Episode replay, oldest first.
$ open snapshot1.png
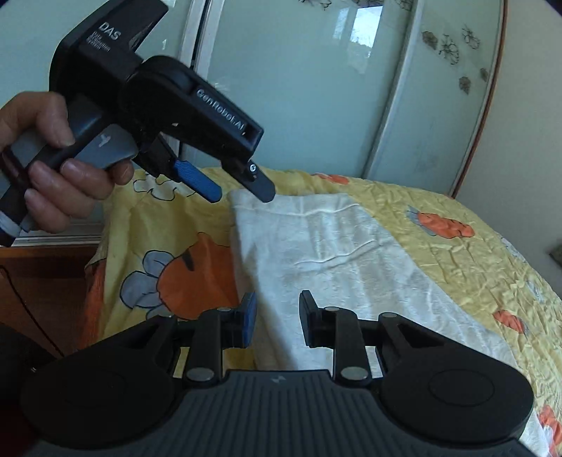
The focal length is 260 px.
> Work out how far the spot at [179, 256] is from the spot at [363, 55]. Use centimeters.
About 93.6 centimeters, straight-line.
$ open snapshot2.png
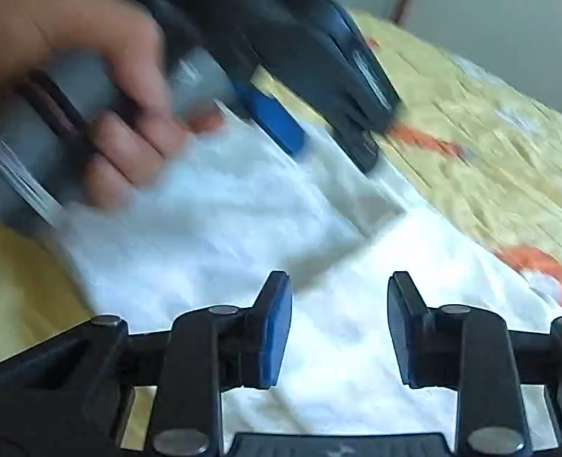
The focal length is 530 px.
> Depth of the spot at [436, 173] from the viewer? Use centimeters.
Around 44.0 centimeters.
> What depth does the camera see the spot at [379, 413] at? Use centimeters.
That's 20.8 centimeters.
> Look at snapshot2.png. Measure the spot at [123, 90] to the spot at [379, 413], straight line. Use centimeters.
Close to 15.8 centimeters.
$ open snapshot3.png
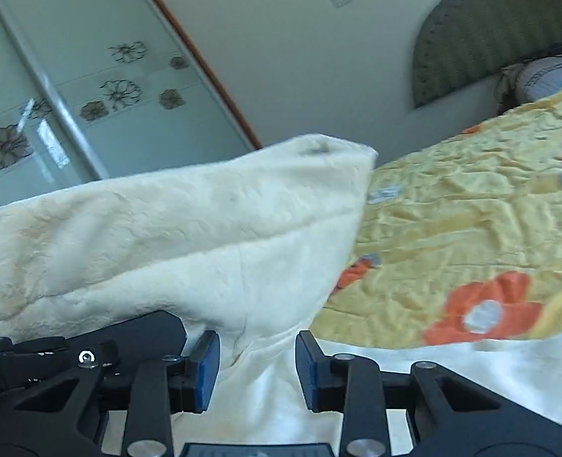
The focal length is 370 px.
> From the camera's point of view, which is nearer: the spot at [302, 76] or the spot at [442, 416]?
I'd say the spot at [442, 416].
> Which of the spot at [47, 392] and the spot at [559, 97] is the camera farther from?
The spot at [559, 97] is the more distant one.
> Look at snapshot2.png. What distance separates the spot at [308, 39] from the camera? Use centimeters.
The depth is 18.4 centimeters.
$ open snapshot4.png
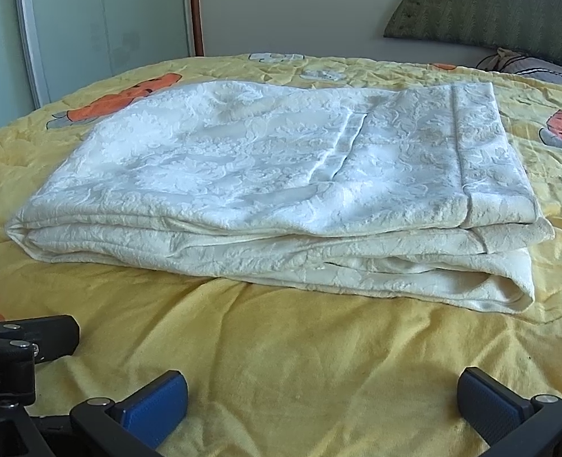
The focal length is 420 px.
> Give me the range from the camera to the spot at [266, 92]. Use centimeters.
I'd say 33.7 centimeters.
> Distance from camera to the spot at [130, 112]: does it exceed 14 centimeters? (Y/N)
Y
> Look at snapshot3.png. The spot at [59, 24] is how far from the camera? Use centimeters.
About 109.8 centimeters.
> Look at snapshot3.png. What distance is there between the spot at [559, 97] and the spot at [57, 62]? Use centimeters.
Around 144.8 centimeters, point to point.
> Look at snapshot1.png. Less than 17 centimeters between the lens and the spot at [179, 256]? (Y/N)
N
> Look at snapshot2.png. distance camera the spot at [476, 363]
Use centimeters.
Roughly 7.5 centimeters.
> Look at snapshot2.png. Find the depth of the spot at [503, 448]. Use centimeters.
5.7 centimeters, roughly.
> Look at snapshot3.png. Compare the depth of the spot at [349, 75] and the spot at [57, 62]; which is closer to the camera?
The spot at [57, 62] is nearer.
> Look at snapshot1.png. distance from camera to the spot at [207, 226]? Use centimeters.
28.4 centimeters from the camera.
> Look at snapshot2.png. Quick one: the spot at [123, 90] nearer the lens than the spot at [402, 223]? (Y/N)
Y
